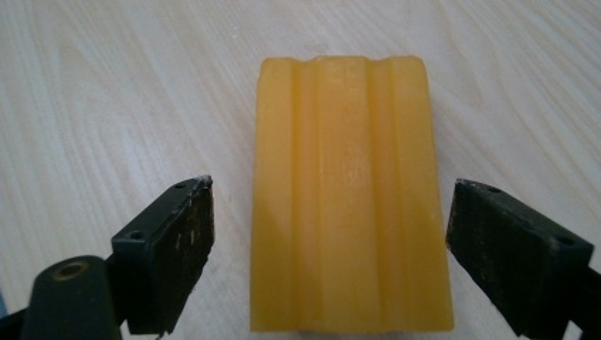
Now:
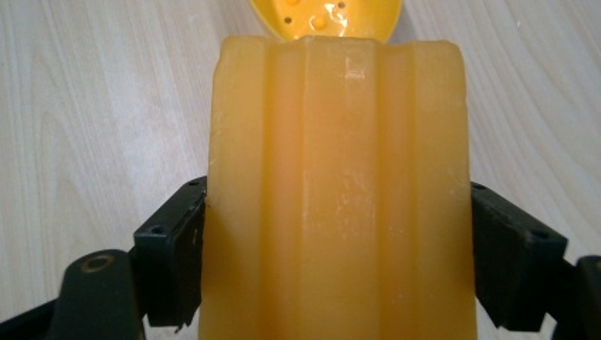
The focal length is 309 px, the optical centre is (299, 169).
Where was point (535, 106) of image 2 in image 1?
out of view
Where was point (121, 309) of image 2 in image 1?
on the gripper
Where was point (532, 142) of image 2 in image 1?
out of view
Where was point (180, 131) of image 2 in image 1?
out of view
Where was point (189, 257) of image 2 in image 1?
on the gripper
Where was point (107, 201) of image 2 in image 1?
[118, 62]
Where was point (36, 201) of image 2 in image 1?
[44, 78]
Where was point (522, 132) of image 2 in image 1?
out of view
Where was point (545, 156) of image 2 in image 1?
out of view
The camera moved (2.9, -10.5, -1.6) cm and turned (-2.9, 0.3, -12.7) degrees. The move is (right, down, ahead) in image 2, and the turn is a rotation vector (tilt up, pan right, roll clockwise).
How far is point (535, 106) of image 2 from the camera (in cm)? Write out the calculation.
In image 1: out of view, so can't triangulate
Estimated depth ≈ 19.3 cm
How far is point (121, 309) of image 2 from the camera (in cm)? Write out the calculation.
In image 1: it moves with the camera, so can't triangulate
Estimated depth ≈ 5.0 cm
